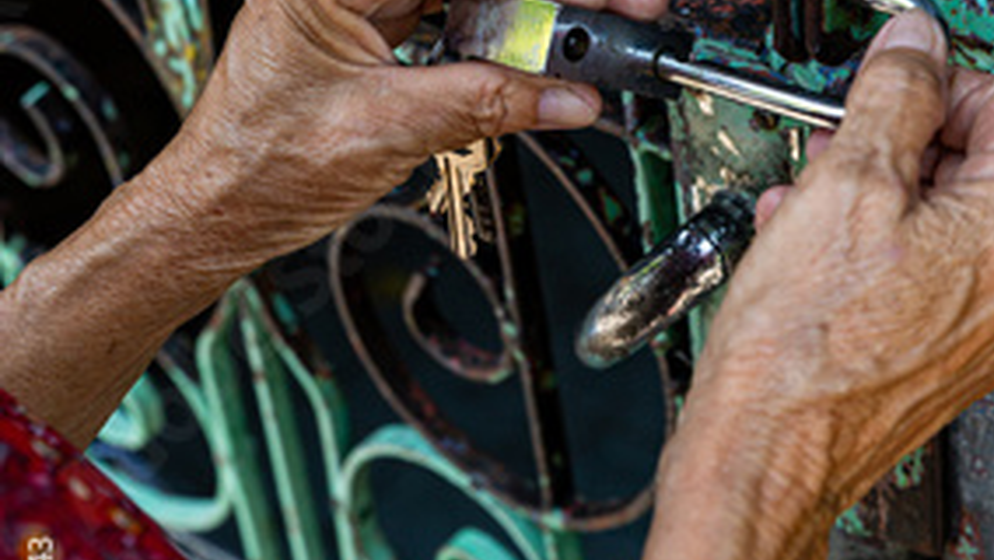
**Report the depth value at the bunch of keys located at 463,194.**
60.9 cm

